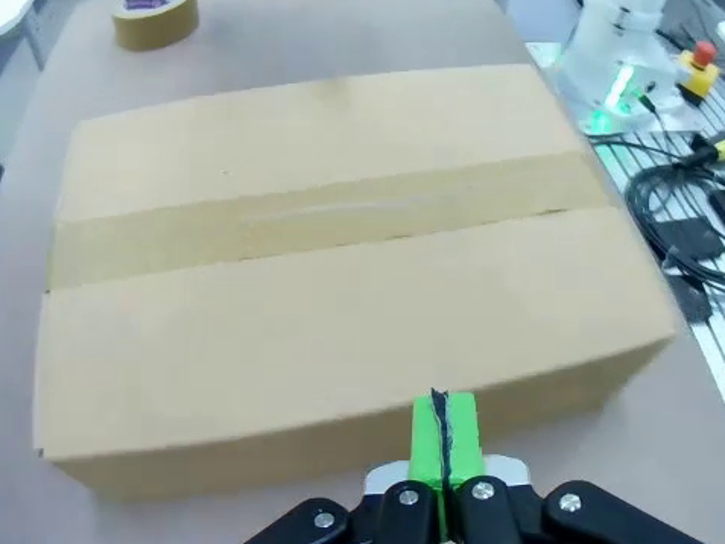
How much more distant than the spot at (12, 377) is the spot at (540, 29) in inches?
about 58.5 inches

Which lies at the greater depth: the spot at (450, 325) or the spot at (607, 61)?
the spot at (607, 61)

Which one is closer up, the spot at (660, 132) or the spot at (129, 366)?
the spot at (129, 366)

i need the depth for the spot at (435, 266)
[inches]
about 11.6 inches

